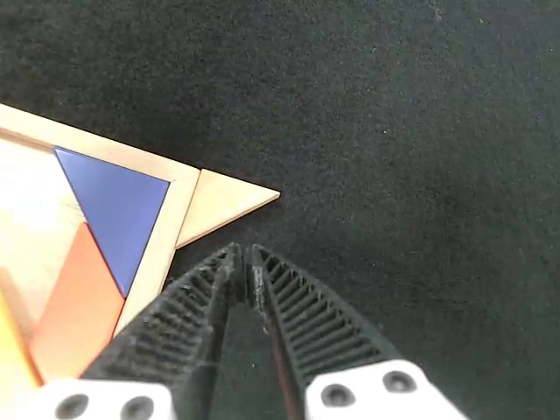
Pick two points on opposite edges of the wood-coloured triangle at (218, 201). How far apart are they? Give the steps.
Actual size ≈ 2.6 cm
Opposite edges: (202, 169), (228, 222)
Size in pixels = sqrt((228 - 202)^2 + (222 - 169)^2) = 59 px
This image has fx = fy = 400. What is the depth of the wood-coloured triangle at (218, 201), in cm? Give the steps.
Depth = focal length * actual size / size in pixels = 400 * 2.6 / 59 = 17.6 cm
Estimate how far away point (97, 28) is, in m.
0.184
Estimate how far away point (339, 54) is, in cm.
20.5
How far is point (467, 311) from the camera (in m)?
0.183
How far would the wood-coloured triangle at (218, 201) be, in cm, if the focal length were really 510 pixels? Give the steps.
Depth = focal length * actual size / size in pixels = 510 * 2.6 / 59 = 22.5 cm
